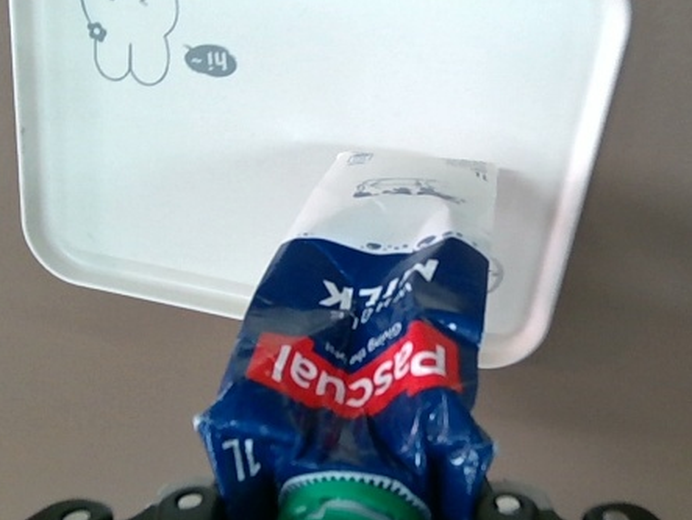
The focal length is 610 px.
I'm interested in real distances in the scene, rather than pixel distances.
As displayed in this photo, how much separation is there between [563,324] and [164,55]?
0.26 m

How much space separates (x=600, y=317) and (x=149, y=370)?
28.1 cm

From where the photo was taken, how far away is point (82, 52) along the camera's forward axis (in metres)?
0.34

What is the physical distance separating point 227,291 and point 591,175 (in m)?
0.22

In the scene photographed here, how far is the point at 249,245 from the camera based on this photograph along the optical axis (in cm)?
35.6

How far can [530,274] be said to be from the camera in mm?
323

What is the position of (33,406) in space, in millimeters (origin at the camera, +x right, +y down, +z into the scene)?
(-211, 99, 434)

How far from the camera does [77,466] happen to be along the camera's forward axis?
0.45m

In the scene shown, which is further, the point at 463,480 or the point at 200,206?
the point at 200,206

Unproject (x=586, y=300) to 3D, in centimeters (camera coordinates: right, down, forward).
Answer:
(13.3, 2.3, 32.5)

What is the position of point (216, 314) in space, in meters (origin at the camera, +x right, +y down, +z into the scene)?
(-0.077, 0.032, 0.372)

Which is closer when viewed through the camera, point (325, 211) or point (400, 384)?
point (400, 384)

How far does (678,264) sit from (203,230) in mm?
265

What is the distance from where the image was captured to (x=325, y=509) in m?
0.11

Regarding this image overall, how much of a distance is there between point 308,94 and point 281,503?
0.24 metres

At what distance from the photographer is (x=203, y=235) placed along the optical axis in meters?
0.36

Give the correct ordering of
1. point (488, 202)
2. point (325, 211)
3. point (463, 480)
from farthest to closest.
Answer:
point (488, 202)
point (325, 211)
point (463, 480)

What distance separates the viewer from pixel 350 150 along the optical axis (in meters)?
0.32

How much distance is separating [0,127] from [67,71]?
0.192ft

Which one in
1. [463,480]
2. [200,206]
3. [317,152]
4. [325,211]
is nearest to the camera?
[463,480]

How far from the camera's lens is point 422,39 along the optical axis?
29.5 cm

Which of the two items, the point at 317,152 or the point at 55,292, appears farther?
the point at 55,292

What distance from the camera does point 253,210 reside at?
348 millimetres
